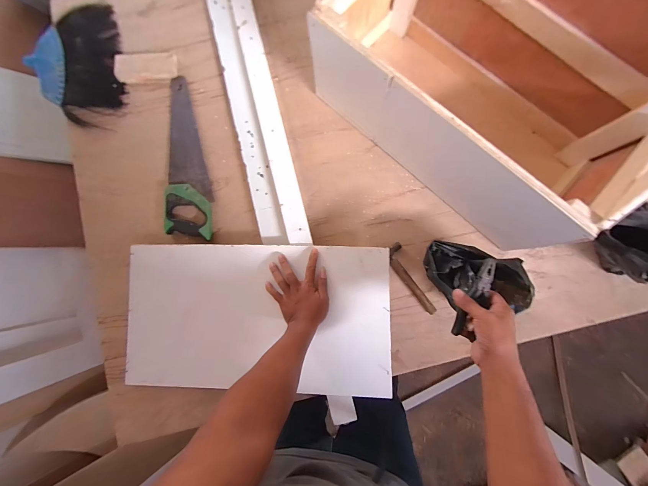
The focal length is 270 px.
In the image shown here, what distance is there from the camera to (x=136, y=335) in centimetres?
62.7

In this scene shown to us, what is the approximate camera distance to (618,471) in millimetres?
1095

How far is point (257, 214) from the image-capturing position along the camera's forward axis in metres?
0.659

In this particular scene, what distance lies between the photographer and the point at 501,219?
0.616 meters

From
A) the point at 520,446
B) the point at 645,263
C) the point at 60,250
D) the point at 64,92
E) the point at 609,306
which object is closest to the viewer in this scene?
the point at 520,446

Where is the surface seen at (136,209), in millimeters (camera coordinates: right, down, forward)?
(-467, -85, 682)

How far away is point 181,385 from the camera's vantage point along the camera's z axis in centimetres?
64.8

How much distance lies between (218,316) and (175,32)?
0.763m

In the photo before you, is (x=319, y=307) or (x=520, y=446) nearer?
(x=520, y=446)

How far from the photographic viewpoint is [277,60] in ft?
2.362

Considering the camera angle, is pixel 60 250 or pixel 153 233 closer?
pixel 153 233

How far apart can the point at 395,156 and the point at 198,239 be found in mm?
525

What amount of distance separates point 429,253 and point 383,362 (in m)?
0.253

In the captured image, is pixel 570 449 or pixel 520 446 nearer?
pixel 520 446

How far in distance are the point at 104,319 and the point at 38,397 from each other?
0.567 meters

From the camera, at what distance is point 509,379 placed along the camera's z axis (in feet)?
1.281

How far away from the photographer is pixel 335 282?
0.616 metres

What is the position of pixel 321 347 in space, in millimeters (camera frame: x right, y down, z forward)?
(-5, 228, 599)

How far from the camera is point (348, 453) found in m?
0.575

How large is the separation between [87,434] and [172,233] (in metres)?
0.851

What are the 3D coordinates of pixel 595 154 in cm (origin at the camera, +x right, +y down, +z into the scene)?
(58.4, -19.0, 58.8)

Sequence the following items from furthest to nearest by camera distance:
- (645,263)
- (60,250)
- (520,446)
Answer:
(60,250), (645,263), (520,446)

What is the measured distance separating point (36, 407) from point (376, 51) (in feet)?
4.957
